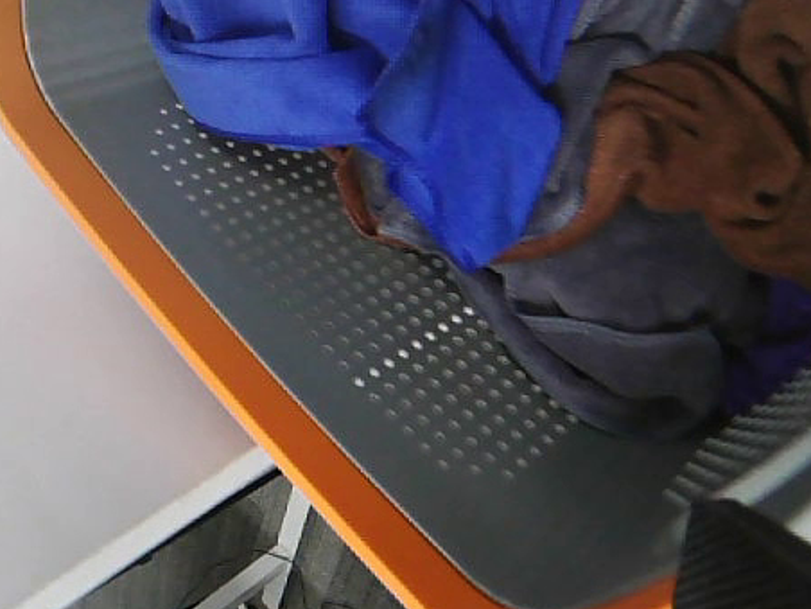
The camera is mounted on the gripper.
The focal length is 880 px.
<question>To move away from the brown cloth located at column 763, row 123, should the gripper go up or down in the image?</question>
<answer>down</answer>
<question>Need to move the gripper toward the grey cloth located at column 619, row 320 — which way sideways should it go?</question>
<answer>right</answer>
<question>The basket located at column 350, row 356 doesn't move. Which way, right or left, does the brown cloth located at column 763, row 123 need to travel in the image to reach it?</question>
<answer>left</answer>
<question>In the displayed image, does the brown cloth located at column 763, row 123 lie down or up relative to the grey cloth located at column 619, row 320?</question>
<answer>up</answer>
